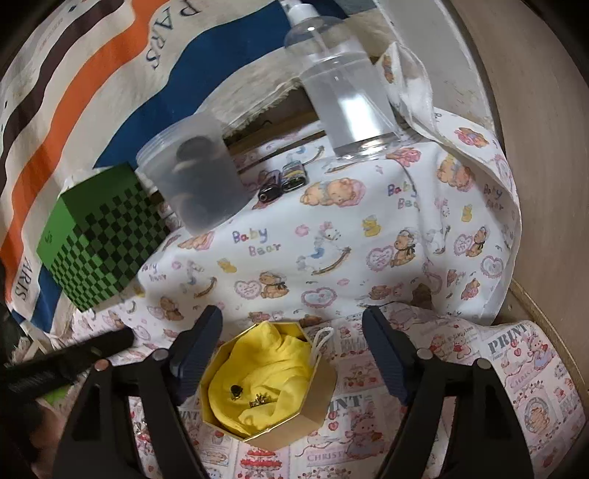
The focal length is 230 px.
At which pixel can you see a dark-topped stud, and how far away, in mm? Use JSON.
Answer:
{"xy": [235, 390], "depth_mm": 179}

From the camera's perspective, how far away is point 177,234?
0.254 m

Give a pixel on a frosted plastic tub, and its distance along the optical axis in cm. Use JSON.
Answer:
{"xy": [198, 177], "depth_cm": 18.4}

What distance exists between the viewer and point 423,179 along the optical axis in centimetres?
14.6

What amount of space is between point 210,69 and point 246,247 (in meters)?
0.193

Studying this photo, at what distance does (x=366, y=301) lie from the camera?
0.729ft

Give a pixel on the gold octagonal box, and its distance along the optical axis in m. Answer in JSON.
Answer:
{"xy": [316, 409], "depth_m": 0.137}

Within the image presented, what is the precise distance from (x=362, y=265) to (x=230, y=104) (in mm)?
210

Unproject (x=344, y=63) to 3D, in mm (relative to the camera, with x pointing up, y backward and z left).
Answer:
(166, -148, -46)

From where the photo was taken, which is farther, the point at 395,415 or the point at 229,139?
the point at 229,139

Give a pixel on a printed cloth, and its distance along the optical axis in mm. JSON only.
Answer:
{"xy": [331, 235], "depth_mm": 179}

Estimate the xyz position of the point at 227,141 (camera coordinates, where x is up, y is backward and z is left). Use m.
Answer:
(0.158, -0.297, 0.097)

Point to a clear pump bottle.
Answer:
(346,99)

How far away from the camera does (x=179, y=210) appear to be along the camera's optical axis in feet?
0.656

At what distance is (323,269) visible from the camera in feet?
0.639

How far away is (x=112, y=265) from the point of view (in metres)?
0.189

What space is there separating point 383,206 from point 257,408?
0.628ft

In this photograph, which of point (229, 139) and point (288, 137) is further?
point (229, 139)

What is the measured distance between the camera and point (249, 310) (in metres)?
0.233

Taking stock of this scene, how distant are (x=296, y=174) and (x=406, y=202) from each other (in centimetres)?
9.9

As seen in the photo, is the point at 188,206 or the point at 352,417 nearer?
the point at 352,417

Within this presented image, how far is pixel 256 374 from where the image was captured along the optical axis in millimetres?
197

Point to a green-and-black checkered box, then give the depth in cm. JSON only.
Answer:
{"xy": [99, 240], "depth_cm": 17.8}
